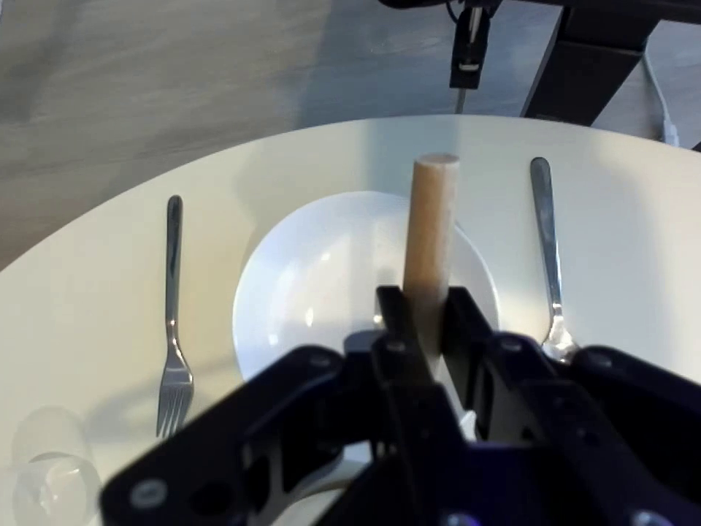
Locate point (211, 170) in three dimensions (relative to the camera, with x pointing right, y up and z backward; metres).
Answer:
(-0.117, 0.078, -0.445)

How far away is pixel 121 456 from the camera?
41.8 centimetres

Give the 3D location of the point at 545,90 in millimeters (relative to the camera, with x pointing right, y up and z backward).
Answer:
(223, 199, -630)

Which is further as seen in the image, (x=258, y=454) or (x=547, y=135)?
(x=547, y=135)

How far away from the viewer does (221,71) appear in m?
1.29

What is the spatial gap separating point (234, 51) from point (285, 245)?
1.07 m

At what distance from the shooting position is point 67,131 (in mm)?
1316

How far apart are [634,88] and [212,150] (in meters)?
0.94

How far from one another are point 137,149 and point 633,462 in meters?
1.36

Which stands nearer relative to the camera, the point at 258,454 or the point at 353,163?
the point at 258,454

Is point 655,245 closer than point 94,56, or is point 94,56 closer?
point 655,245

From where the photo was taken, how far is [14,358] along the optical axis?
443 millimetres

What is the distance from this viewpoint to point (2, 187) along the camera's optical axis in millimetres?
1316

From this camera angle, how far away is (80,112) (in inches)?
51.97

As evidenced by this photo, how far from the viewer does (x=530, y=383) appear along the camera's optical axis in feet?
0.35

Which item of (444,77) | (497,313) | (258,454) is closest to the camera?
(258,454)

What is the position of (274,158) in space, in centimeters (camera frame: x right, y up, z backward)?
(-6.3, 8.7, -44.0)

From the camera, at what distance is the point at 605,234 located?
395mm

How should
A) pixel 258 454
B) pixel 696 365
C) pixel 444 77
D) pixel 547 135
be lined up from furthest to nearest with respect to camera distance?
pixel 444 77 > pixel 547 135 > pixel 696 365 > pixel 258 454

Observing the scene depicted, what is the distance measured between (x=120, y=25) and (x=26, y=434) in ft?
4.03

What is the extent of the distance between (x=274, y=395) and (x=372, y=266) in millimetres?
293

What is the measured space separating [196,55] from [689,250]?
121.5 cm

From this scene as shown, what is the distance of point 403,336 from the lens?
13.3cm
